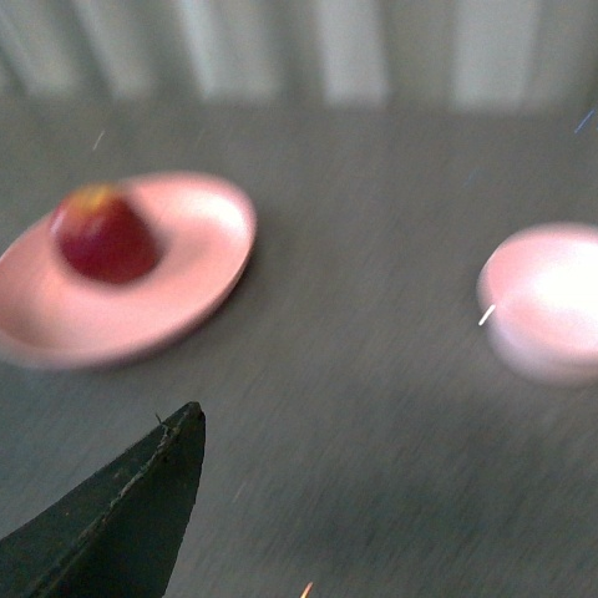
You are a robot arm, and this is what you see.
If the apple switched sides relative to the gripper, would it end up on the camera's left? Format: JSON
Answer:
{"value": "no"}
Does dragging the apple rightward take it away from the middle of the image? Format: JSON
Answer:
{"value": "no"}
